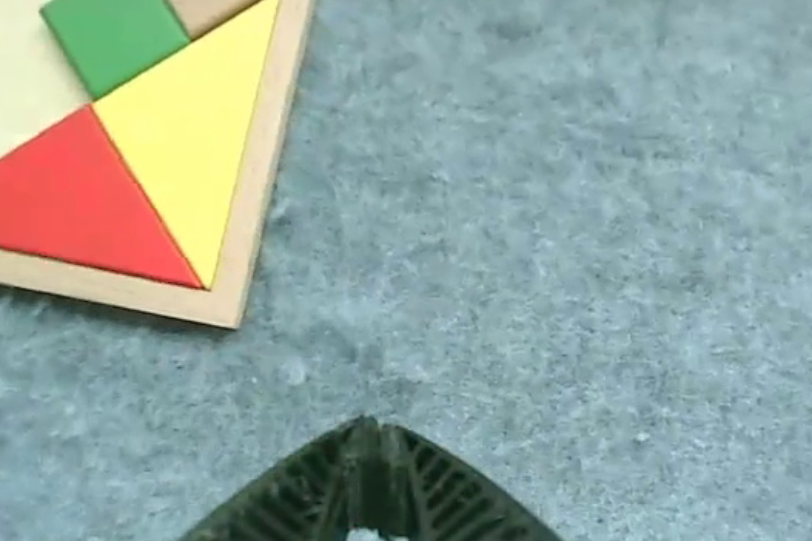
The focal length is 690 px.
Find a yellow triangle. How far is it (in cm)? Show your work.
Pixel: (177, 122)
Opposite edges: (95, 106), (245, 141)
Apparent span = sqrt((245 - 95)^2 + (141 - 106)^2) = 154 px
Actual span: about 4.7 cm
Depth = focal length * actual span / apparent span = 690 * 4.7 / 154 = 21.1 cm
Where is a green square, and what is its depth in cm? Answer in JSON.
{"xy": [116, 25], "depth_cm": 21.8}
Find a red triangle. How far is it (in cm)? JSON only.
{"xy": [60, 198], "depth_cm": 21.5}
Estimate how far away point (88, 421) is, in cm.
21.9
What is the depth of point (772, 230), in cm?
22.9
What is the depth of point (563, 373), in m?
0.22
